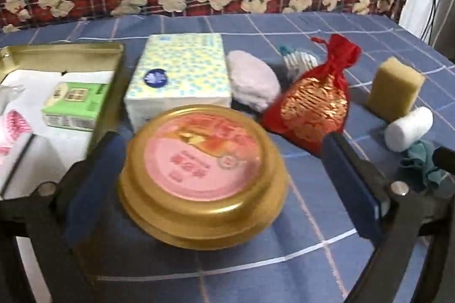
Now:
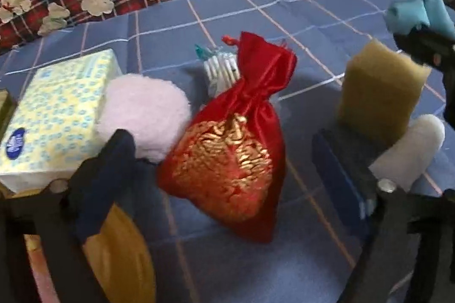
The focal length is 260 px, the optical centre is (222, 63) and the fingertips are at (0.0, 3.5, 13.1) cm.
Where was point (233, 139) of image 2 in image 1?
[328, 87]
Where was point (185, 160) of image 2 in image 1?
[292, 101]
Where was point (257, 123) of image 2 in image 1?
[339, 81]
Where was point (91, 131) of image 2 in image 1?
[227, 77]
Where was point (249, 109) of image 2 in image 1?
[335, 74]
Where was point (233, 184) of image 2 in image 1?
[326, 113]
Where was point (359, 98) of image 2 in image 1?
[382, 88]
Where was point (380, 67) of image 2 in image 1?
[397, 70]
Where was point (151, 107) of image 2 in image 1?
[262, 72]
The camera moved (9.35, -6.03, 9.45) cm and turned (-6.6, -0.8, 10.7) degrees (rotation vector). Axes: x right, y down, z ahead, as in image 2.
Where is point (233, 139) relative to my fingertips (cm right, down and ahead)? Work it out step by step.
Match in image 1: (328, 87)
Lens distortion: small
Corrected for the turn = (328, 87) rotated by (6.6, 0.8, -10.7) degrees = (332, 37)
Shift in y = 37 - 139 = -102 px
Pixels from centre = 37 - 63 = -26 px
Depth = (focal length * move down - pixels from centre * move ahead) / shift = (260 * (-6.03) - (-26) * 9.45) / (-102) = (-1567.8 - (-245.7)) / (-102) = -1322.1 / (-102) = 13.0 cm
Right of the camera = (x - centre x) * depth / focal length = (233 - 222) * 13.0 / 260 = 0.6 cm
Down from the camera = (y - centre y) * depth / focal length = (139 - 63) * 13.0 / 260 = 3.8 cm
Offset = (right, down, depth) - fingertips = (0.6, 3.8, 13.0) - (0.0, 3.5, 13.1) = (0.6, 0.3, -0.1) cm
Is that point where the fingertips would close? yes
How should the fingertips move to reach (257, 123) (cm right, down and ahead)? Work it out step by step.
Match in image 1: (339, 81)
Lens distortion: small
Corrected for the turn = (339, 81) rotated by (6.6, 0.8, -10.7) degrees = (342, 29)
Shift in y = 29 - 123 = -94 px
Pixels from centre = 29 - 63 = -34 px
Depth = (focal length * move down - pixels from centre * move ahead) / shift = (260 * (-6.03) - (-34) * 9.45) / (-94) = (-1567.8 - (-321.3)) / (-94) = -1246.5 / (-94) = 13.3 cm
Right of the camera = (x - centre x) * depth / focal length = (257 - 222) * 13.3 / 260 = 1.8 cm
Down from the camera = (y - centre y) * depth / focal length = (123 - 63) * 13.3 / 260 = 3.1 cm
Offset = (right, down, depth) - fingertips = (1.8, 3.1, 13.3) - (0.0, 3.5, 13.1) = (1.8, -0.4, 0.2) cm
Is that point where the fingertips would close? yes
